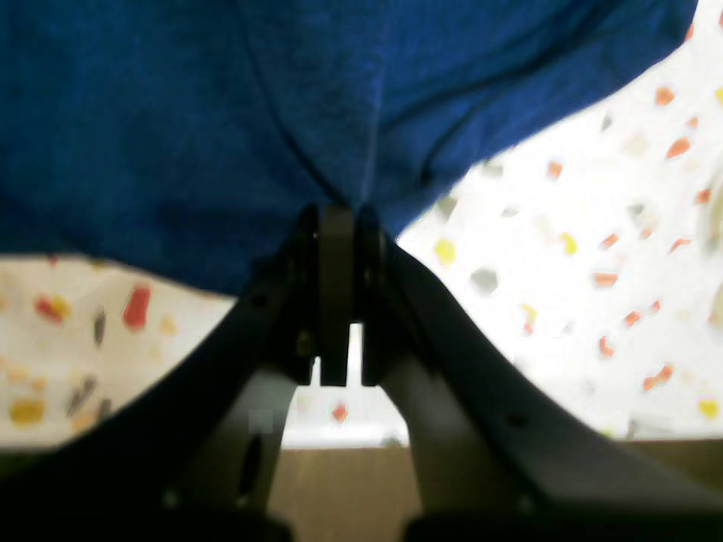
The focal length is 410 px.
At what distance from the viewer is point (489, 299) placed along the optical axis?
0.616 feet

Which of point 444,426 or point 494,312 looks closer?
point 444,426

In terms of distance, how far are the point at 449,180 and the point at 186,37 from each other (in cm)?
10.5

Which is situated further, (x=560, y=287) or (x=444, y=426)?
(x=560, y=287)

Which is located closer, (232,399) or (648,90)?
(232,399)

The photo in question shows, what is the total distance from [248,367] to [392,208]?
10.0cm

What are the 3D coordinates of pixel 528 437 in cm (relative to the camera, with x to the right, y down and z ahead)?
(2.1, 2.2, 5.4)

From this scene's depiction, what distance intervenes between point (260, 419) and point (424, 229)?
0.394 ft

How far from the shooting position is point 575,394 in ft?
0.666

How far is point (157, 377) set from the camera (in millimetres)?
173

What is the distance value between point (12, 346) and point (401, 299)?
6.74 inches

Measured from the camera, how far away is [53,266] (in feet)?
0.515

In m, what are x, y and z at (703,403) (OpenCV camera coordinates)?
(0.173, 0.068, 0.214)

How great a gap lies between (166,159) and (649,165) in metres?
0.196

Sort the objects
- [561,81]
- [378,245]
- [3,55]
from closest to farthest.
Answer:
[378,245] → [3,55] → [561,81]

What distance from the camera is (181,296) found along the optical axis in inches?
6.61

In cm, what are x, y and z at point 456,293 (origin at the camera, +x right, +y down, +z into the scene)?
(4.2, 1.0, 18.5)

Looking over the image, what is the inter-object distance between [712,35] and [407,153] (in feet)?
0.457

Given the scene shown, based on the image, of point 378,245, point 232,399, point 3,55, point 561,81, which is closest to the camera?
point 232,399

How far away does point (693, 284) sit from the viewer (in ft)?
0.653

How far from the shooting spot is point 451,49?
15.4 centimetres

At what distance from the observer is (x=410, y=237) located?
175 millimetres

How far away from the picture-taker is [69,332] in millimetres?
164
